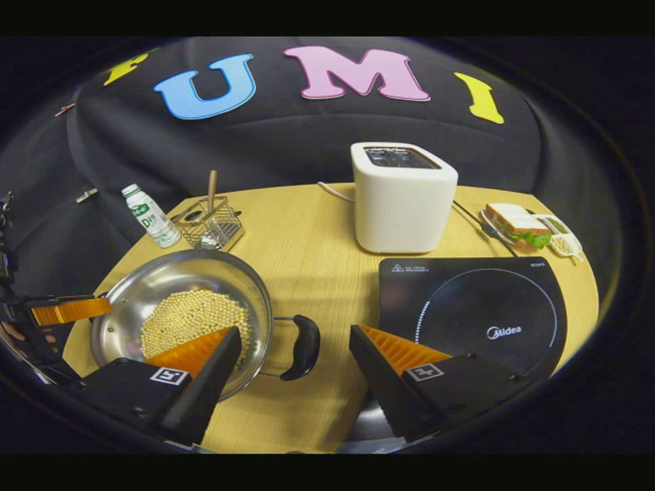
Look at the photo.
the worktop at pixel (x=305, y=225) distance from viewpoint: 45 centimetres
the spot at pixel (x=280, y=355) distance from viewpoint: 22 centimetres
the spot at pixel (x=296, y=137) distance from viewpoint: 59 centimetres
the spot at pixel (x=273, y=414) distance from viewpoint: 15 centimetres
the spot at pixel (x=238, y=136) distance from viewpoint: 57 centimetres
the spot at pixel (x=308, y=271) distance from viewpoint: 34 centimetres
